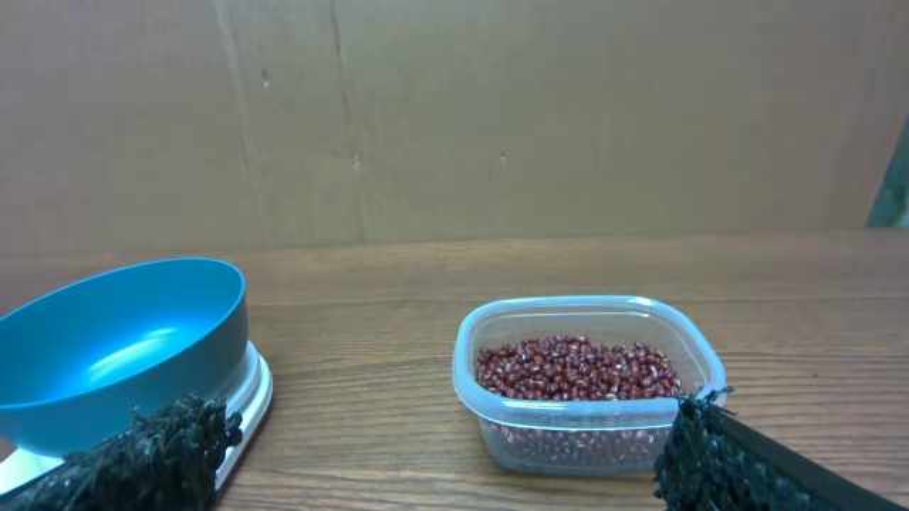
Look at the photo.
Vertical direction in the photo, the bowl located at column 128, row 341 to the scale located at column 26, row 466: down.
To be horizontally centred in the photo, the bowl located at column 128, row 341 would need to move right.
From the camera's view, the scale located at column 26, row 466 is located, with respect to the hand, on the left.
